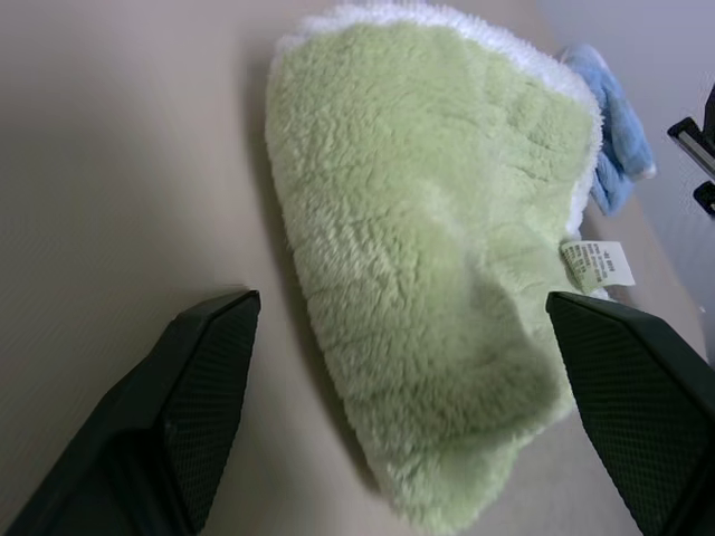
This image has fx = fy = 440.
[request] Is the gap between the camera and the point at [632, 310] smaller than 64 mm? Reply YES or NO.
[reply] NO
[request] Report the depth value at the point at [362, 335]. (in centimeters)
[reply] 9.4 cm
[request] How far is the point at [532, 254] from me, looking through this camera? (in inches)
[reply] 5.8 in
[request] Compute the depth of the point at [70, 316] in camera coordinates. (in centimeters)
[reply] 7.7 cm
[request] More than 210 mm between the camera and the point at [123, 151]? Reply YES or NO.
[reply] NO
